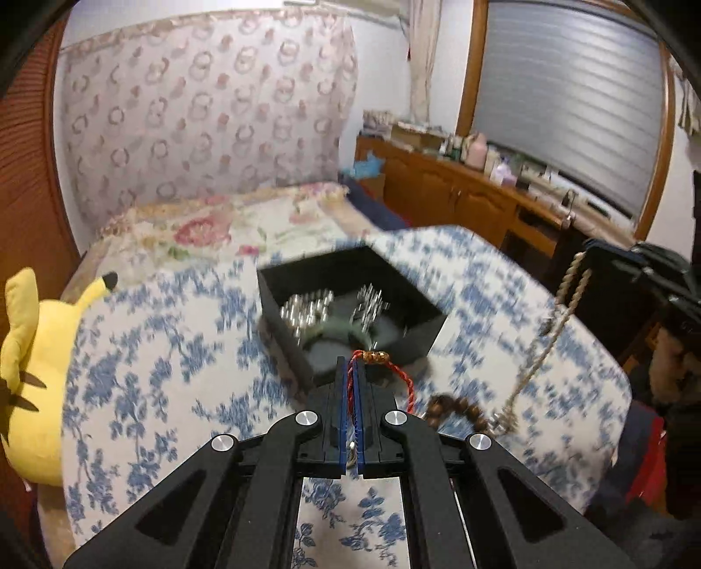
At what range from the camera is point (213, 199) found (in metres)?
1.195

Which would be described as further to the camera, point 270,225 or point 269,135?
point 269,135

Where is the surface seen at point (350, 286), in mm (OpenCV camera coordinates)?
(0, -13, 314)

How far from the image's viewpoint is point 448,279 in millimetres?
367

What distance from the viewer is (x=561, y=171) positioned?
3.751ft

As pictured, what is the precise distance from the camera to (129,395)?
173 mm

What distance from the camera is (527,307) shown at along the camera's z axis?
1.118 ft

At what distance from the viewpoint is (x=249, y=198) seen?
122.9 cm

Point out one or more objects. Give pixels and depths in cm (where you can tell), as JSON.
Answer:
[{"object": "wooden bead bracelet", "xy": [455, 409]}, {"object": "black box", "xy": [420, 338], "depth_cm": 21.9}, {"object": "green bangle", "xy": [338, 333]}, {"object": "red cord bracelet", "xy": [401, 377]}, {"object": "wooden sideboard", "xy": [473, 196], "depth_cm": 132.3}, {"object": "pearl necklace", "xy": [543, 342]}]

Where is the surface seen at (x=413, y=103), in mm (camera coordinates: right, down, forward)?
(510, -1573, 1724)

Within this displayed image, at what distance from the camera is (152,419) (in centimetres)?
16.6

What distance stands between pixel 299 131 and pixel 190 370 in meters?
2.073

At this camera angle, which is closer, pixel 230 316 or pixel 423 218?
pixel 230 316

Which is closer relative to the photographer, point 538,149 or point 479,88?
point 538,149

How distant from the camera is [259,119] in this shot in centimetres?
156.9

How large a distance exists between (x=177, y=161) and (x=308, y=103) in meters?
1.058

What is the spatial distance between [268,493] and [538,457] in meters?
0.253

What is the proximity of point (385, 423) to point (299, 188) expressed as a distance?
147.0 cm
